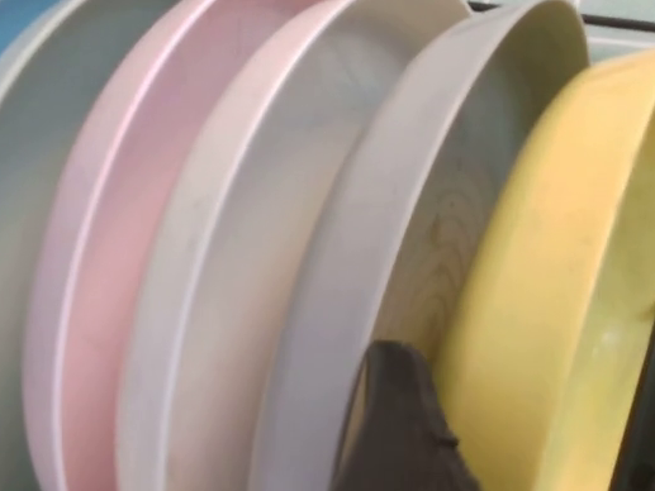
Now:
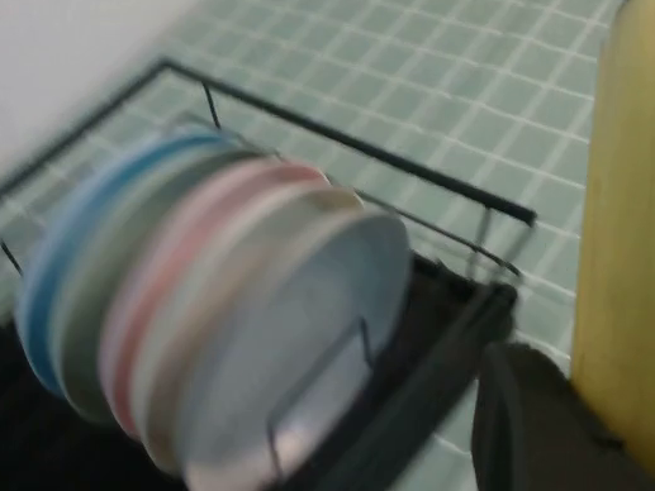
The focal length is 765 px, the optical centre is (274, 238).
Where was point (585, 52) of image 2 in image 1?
out of view
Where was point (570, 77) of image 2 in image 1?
out of view
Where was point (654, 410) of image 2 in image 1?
on the gripper
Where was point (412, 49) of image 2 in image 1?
out of view
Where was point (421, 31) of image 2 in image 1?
out of view
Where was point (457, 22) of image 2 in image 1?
out of view
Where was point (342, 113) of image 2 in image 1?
out of view
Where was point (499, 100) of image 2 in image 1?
out of view
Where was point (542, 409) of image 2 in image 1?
on the gripper
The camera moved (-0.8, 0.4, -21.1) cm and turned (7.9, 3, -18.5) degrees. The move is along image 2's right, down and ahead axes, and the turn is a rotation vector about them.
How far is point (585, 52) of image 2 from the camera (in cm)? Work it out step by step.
Match in image 1: out of view, so can't triangulate
Depth by eye ≈ 64.5 cm
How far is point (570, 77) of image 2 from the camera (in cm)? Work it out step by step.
Match in image 1: out of view, so can't triangulate
Depth by eye ≈ 63.0 cm
